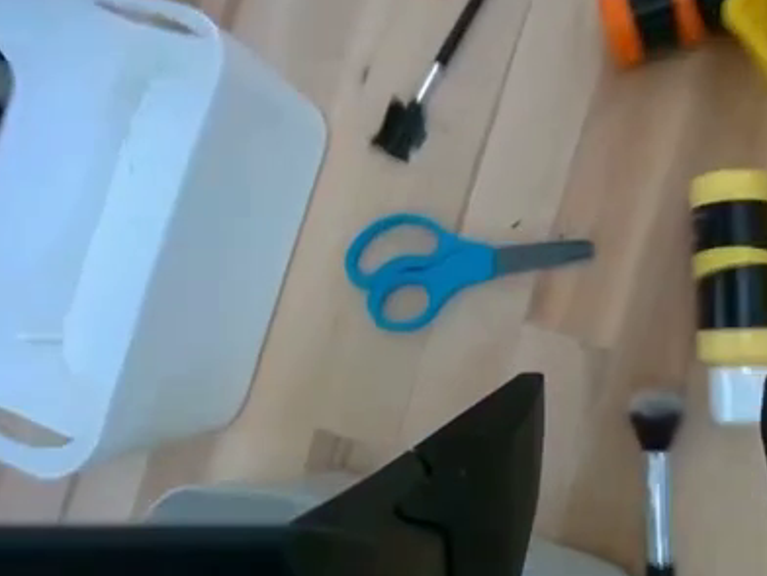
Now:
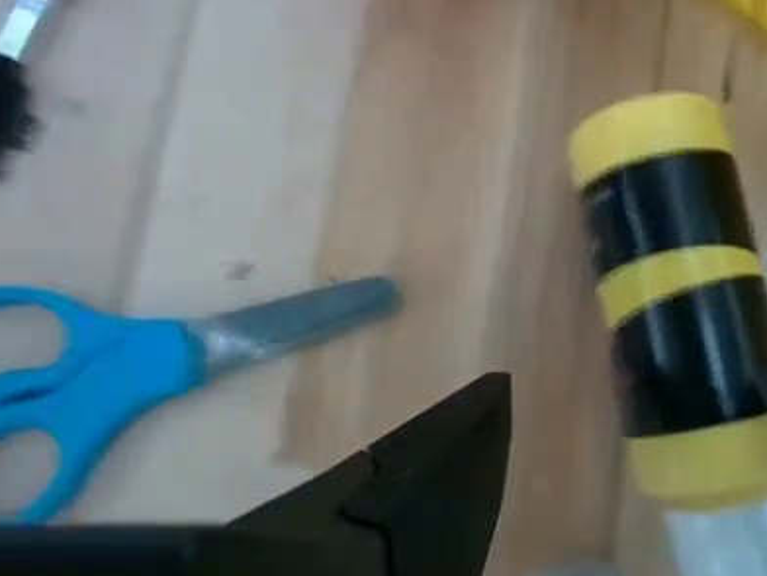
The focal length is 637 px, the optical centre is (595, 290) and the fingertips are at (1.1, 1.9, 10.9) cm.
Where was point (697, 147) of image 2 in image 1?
[753, 198]
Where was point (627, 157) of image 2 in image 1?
[717, 199]
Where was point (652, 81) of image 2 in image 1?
[746, 149]
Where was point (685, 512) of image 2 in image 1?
[717, 368]
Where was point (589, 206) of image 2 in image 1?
[695, 218]
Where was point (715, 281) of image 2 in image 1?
[749, 264]
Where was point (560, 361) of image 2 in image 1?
[670, 292]
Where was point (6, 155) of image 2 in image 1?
[413, 150]
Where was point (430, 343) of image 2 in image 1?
[606, 276]
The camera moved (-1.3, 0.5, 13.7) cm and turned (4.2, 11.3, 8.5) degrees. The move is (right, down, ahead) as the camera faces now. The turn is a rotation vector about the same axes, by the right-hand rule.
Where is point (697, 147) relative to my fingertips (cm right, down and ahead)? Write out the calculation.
In image 1: (753, 198)
Lens distortion: small
Without the rotation = (753, 198) rotated by (-4.2, -11.3, -8.5) degrees = (613, 235)
Shift in y = 235 - 147 = 88 px
Pixels from centre = 235 - 290 = -55 px
Depth = (focal length * move down - pixels from centre * move ahead) / shift = (637 * 0.5 - (-55) * 13.7) / 88 = (318.5 - (-753.5)) / 88 = 1072 / 88 = 12.2 cm
Right of the camera = (x - centre x) * depth / focal length = (697 - 595) * 12.2 / 637 = 2.0 cm
Down from the camera = (y - centre y) * depth / focal length = (147 - 290) * 12.2 / 637 = -2.7 cm
Offset = (right, down, depth) - fingertips = (2.0, -2.7, 12.2) - (1.1, 1.9, 10.9) = (0.9, -4.6, 1.3) cm
Would the fingertips close on that exact spot? no
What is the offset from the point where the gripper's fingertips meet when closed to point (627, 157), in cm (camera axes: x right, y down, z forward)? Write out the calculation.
In image 1: (717, 199)
Lens distortion: small
Without the rotation = (717, 199) rotated by (-4.2, -11.3, -8.5) degrees = (579, 240)
Shift in y = 240 - 157 = 83 px
Pixels from centre = 240 - 290 = -50 px
Depth = (focal length * move down - pixels from centre * move ahead) / shift = (637 * 0.5 - (-50) * 13.7) / 83 = (318.5 - (-685)) / 83 = 1003.5 / 83 = 12.1 cm
Right of the camera = (x - centre x) * depth / focal length = (627 - 595) * 12.1 / 637 = 0.6 cm
Down from the camera = (y - centre y) * depth / focal length = (157 - 290) * 12.1 / 637 = -2.5 cm
Offset = (right, down, depth) - fingertips = (0.6, -2.5, 12.1) - (1.1, 1.9, 10.9) = (-0.5, -4.4, 1.2) cm
Would the fingertips close on that exact spot? no
